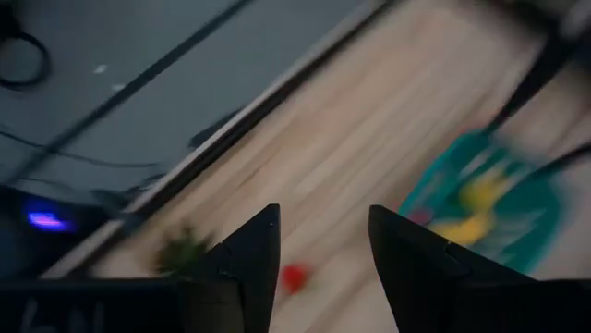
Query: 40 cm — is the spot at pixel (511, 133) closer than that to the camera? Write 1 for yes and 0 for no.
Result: 0
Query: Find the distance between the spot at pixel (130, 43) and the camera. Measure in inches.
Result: 65.3 in.
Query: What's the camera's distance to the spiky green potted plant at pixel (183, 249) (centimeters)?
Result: 46.9 cm.
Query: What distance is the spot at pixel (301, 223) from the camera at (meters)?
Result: 0.485 m.
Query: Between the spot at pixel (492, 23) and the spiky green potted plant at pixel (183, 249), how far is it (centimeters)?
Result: 72.2 cm.
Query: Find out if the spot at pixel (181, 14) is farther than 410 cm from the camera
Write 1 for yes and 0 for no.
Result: 0
